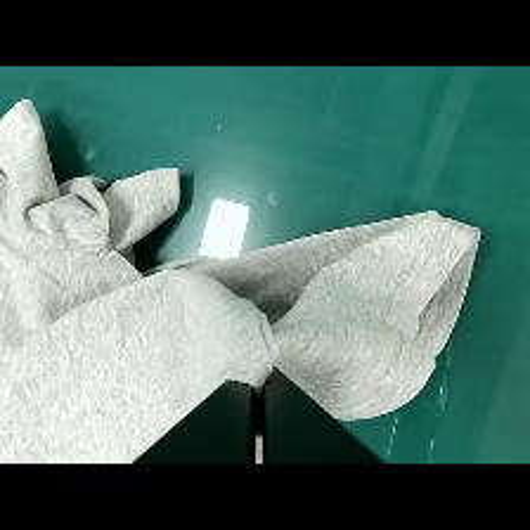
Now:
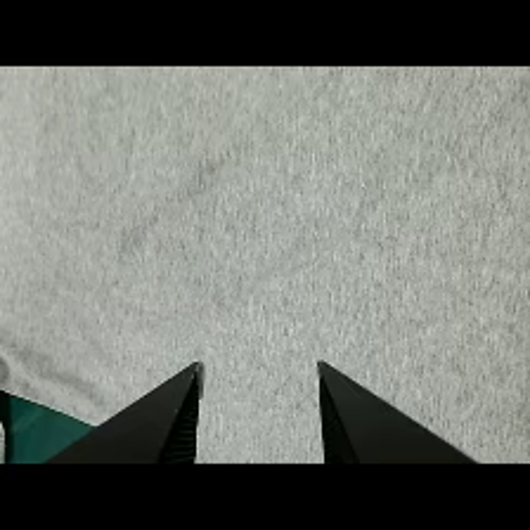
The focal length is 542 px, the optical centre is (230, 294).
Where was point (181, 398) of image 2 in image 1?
on the gripper
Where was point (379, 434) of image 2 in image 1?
on the gripper
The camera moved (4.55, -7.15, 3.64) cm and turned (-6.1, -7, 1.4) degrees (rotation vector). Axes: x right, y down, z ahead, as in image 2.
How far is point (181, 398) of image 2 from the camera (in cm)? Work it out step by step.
In image 1: it moves with the camera, so can't triangulate
Estimated depth ≈ 14.0 cm
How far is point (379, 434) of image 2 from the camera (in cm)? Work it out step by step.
In image 1: it moves with the camera, so can't triangulate
Estimated depth ≈ 11.5 cm
